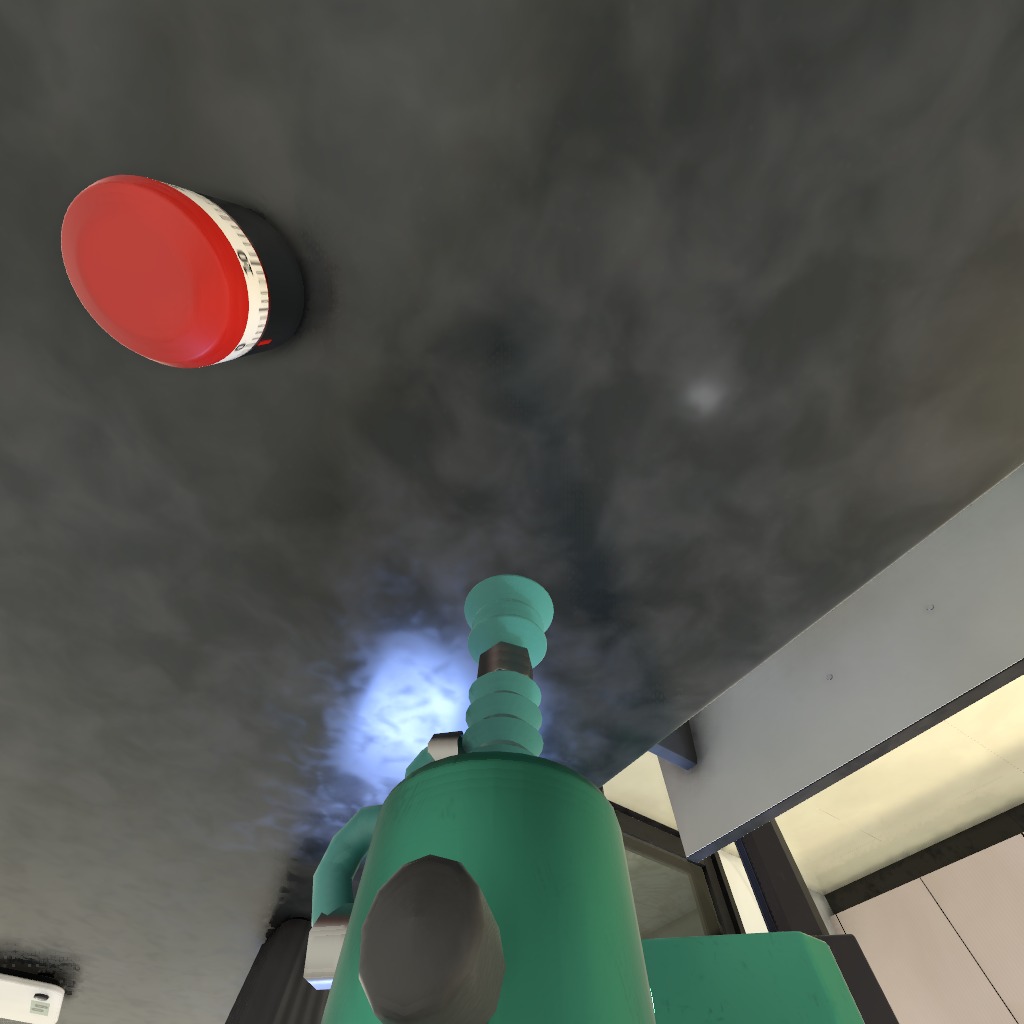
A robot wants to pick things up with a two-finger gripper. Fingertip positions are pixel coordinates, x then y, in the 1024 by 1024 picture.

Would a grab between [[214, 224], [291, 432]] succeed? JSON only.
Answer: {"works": false, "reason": "finger_hits_object"}

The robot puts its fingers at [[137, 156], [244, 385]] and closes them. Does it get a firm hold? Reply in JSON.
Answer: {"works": true}

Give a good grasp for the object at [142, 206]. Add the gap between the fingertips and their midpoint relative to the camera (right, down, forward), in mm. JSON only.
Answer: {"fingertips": [[164, 153], [229, 385]], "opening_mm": 83, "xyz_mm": [-127, -94, 177]}

